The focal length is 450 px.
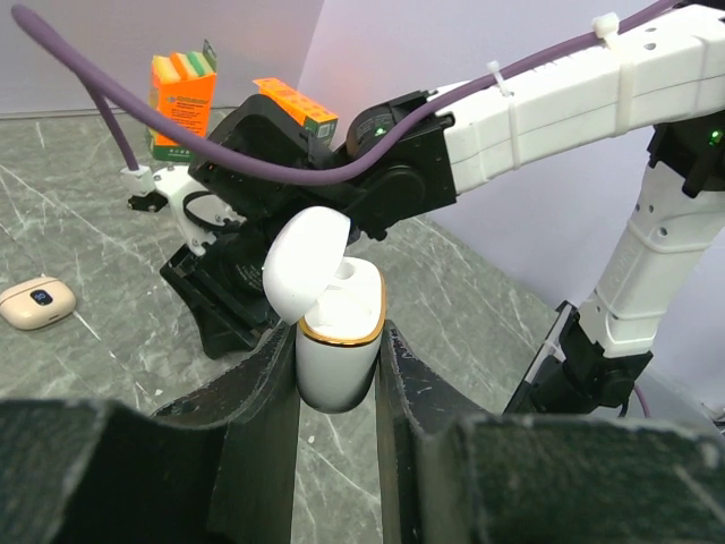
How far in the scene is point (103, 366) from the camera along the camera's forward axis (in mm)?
385

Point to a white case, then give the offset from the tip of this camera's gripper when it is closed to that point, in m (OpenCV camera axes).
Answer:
(337, 363), offset (0.000, 0.005, -0.037)

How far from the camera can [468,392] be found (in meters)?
0.535

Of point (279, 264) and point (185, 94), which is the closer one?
point (279, 264)

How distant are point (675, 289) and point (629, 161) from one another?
344mm

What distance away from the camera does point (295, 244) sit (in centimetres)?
12.1

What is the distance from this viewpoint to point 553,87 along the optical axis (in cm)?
26.7

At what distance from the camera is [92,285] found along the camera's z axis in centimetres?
44.2

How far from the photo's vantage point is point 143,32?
670 millimetres

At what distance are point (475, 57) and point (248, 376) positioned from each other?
2.596 feet

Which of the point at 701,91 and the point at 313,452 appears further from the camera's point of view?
the point at 313,452

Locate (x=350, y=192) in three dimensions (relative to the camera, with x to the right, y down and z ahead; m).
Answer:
(-0.007, -0.054, 0.290)

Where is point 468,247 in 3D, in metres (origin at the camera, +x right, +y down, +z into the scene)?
(0.197, -0.050, 0.813)

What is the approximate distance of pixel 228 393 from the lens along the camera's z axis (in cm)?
8.3

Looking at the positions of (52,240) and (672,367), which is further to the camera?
(672,367)

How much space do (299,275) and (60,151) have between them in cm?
61.7

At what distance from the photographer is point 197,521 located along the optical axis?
0.185 ft

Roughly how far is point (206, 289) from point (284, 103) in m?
0.563
